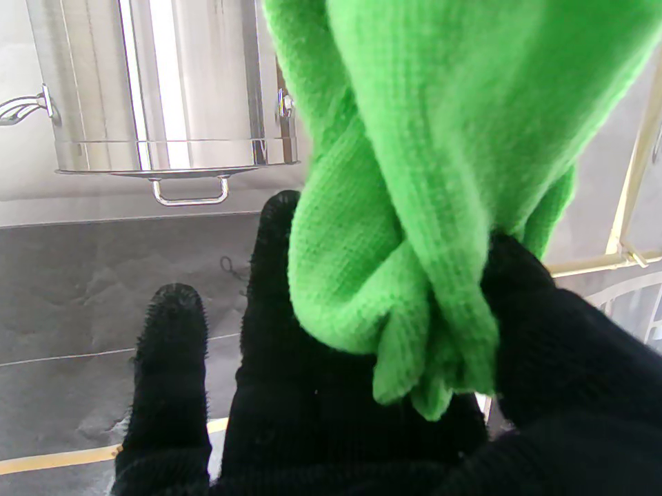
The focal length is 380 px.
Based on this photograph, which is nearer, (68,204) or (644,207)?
(68,204)

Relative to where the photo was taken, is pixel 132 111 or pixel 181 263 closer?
pixel 132 111

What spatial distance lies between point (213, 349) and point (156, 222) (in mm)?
191

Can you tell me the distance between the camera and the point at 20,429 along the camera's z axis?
1.640ft

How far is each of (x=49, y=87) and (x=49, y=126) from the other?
43 mm

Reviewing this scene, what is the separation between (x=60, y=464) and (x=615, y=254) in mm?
739

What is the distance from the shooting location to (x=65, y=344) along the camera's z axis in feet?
1.626

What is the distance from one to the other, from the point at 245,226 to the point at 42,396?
13.26 inches

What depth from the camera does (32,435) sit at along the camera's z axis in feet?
1.658

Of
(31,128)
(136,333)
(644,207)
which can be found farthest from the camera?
(644,207)

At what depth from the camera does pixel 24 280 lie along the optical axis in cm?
46.7

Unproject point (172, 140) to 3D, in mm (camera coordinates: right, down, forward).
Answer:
(-193, -132, 476)

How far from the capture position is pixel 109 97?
454 millimetres

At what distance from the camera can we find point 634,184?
0.367m

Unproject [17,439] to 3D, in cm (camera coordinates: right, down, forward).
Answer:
(-40.4, 24.8, 50.2)

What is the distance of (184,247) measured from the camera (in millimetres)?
505

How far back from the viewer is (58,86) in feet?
1.444

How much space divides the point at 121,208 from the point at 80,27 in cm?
20.1

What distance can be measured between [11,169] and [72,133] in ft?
0.245

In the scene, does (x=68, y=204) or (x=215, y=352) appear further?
(x=215, y=352)

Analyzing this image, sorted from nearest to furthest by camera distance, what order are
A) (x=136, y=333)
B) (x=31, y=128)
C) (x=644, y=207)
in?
(x=31, y=128)
(x=136, y=333)
(x=644, y=207)

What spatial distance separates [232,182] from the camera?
50.0 cm

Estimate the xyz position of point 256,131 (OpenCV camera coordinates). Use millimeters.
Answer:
(-94, -150, 493)
